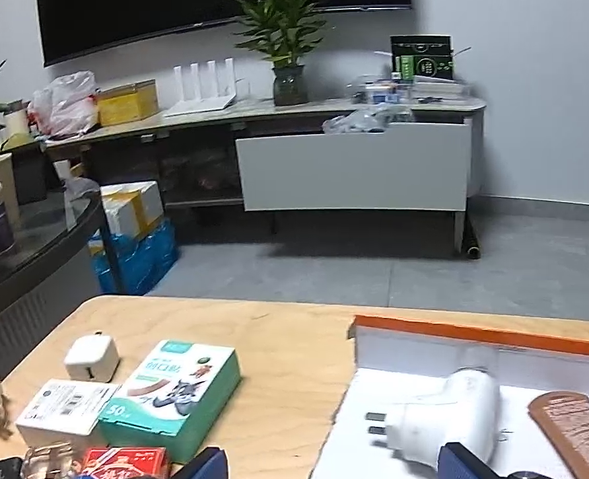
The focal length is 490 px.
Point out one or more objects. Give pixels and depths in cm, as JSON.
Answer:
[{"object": "white box", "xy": [66, 412], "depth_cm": 32.5}, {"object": "brown tube", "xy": [584, 442], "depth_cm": 24.3}, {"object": "green box", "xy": [172, 399], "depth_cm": 32.4}, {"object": "counter", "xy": [277, 336], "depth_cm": 43.9}, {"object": "red pack", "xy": [125, 463], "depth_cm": 28.3}, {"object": "white cube", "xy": [92, 359], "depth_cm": 39.0}]

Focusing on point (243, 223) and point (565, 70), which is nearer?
point (565, 70)

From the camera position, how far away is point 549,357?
31.4 cm

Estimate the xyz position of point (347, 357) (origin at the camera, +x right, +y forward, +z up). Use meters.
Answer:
(0.044, 0.397, -0.096)

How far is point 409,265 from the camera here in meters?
1.384

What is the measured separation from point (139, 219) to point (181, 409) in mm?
1157

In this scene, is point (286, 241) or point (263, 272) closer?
point (263, 272)

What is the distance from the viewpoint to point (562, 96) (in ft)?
4.783

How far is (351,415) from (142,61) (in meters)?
1.747

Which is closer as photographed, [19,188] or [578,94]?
[19,188]

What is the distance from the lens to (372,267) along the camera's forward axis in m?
1.392

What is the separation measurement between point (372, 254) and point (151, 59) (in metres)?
1.102

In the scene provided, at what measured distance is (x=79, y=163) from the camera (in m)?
1.562

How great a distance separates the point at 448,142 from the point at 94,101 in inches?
47.28

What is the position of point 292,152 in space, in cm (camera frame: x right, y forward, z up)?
(-0.8, 129.8, 23.1)

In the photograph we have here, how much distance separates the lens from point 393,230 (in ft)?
5.277

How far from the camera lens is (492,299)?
118.3 centimetres

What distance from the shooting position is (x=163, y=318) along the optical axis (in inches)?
19.39
